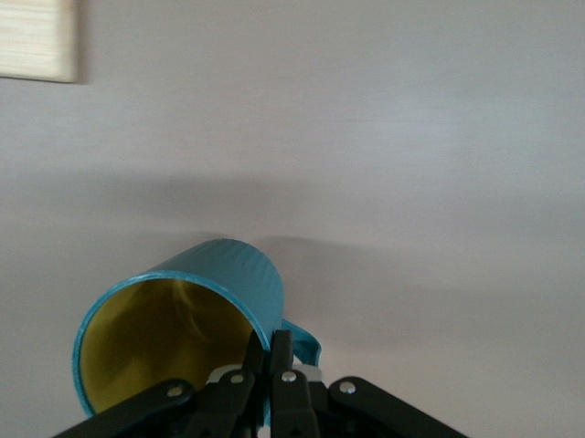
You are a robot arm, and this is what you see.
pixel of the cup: [187, 319]
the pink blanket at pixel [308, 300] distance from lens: pink blanket not found
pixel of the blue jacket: no blue jacket in this image
